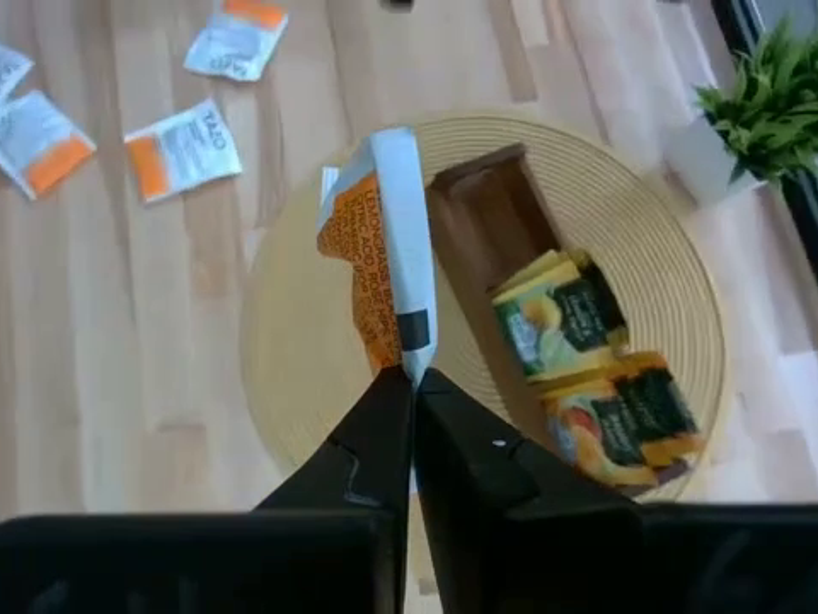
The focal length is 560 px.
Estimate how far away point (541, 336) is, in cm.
35.9
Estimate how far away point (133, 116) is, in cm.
45.6
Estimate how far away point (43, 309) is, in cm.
41.6
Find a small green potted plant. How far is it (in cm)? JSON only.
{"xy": [815, 101], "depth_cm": 33.6}
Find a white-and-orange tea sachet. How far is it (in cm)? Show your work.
Pixel: (26, 135)
Opposite edges: (3, 169), (61, 111)
Size in the image = sqrt((61 - 3)^2 + (169 - 111)^2) = 82 px
Real size ≈ 6.5 cm
Depth = focal length * real size / size in the image = 560 * 6.5 / 82 = 44.4 cm
